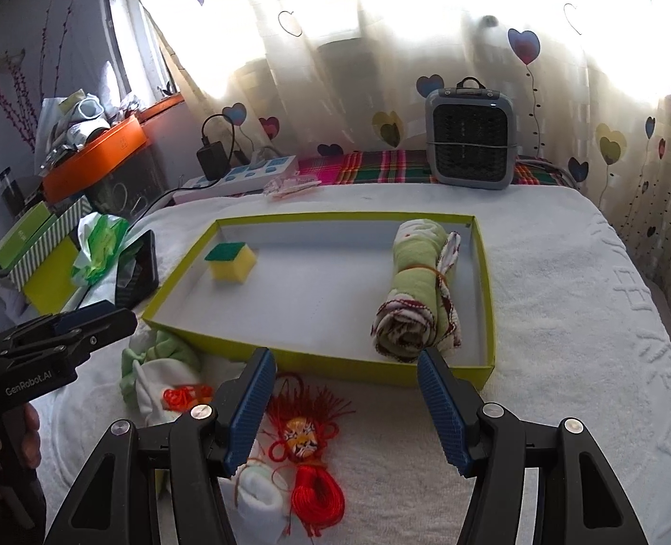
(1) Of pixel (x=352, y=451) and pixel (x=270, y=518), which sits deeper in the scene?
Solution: pixel (x=352, y=451)
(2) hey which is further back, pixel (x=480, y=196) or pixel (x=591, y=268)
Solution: pixel (x=480, y=196)
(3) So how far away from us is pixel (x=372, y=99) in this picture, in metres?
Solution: about 0.433 m
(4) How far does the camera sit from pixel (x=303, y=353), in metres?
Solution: about 0.168 m
